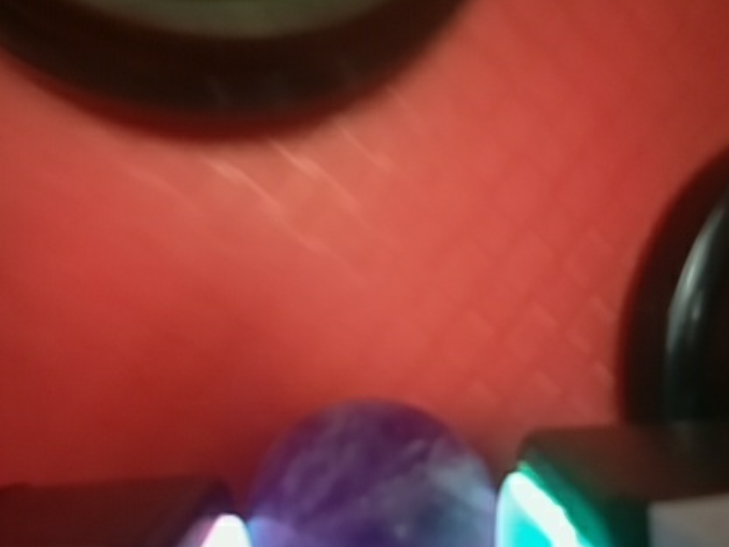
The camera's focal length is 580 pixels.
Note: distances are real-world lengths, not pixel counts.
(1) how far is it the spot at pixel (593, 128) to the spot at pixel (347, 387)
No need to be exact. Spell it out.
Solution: Fifty-nine millimetres
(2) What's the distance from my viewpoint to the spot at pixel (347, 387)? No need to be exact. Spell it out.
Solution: Eighty-nine millimetres
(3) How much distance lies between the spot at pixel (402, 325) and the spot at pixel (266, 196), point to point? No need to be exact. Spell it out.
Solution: Twenty-nine millimetres
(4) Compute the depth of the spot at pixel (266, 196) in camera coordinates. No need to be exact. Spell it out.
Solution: Eighty-five millimetres
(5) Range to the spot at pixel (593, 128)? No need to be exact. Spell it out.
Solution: Ninety-seven millimetres
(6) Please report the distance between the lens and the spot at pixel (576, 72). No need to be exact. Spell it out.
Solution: Ninety-five millimetres
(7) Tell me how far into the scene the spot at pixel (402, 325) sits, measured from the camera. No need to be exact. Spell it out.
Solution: Ninety millimetres
